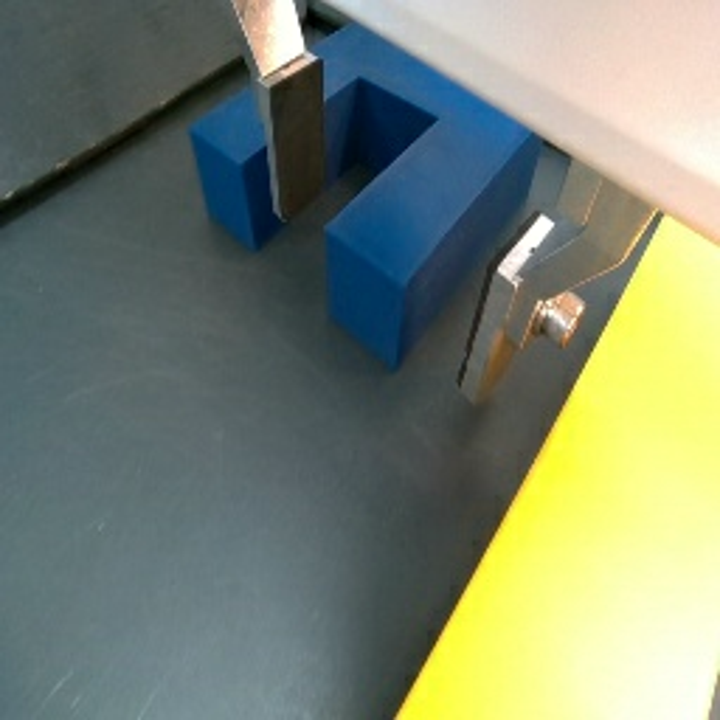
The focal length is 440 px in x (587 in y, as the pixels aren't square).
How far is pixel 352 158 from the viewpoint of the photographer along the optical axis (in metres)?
0.202

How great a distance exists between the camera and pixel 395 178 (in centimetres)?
14.8

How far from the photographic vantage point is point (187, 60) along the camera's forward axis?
0.727 feet

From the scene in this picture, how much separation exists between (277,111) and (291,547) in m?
0.104

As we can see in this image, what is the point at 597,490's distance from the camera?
0.086 m

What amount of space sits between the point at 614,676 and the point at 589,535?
0.059ft

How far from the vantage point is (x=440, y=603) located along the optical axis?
0.112m

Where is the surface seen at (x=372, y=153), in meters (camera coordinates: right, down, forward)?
(0.009, -0.070, 0.197)

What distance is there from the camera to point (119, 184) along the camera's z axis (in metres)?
0.197

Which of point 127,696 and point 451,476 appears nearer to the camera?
point 127,696

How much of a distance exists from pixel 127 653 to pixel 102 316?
9.1 centimetres

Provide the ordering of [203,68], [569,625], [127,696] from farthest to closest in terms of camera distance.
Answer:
1. [203,68]
2. [127,696]
3. [569,625]

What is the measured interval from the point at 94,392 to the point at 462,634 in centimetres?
12.6

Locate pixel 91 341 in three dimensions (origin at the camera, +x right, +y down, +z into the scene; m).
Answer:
(-0.091, -0.006, 0.153)

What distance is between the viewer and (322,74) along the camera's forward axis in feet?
0.505

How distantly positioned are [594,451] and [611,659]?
0.100 ft

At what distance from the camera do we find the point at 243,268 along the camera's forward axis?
170 mm

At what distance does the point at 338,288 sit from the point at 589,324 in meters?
0.091

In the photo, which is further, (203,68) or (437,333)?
(203,68)

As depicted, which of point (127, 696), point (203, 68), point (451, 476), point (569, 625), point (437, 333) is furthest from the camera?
point (203, 68)

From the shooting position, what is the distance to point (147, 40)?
0.211 metres

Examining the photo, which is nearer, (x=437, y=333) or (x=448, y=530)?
(x=448, y=530)

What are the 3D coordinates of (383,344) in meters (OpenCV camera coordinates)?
(0.010, -0.005, 0.143)
